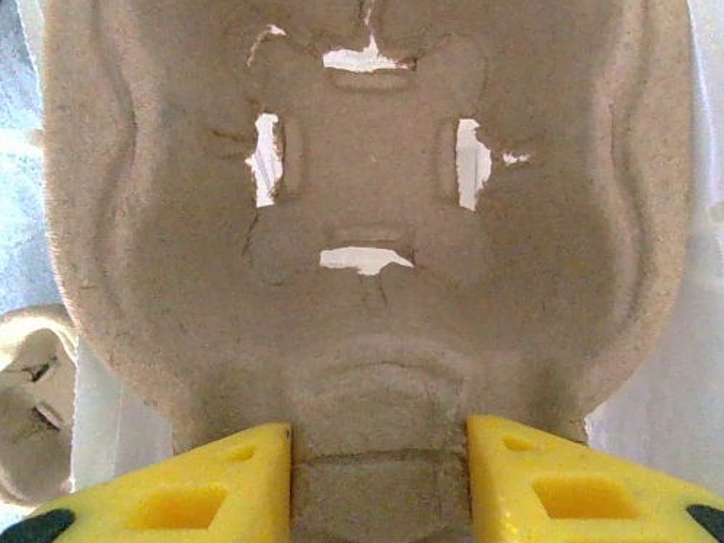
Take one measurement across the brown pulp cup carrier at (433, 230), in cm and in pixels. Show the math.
Real size ≈ 9.3 cm
Endpoints: (50, 230), (683, 230)
Size in pixels = 683 − 50 = 633 px
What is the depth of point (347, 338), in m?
0.092
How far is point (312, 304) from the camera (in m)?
0.102
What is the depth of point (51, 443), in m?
0.352
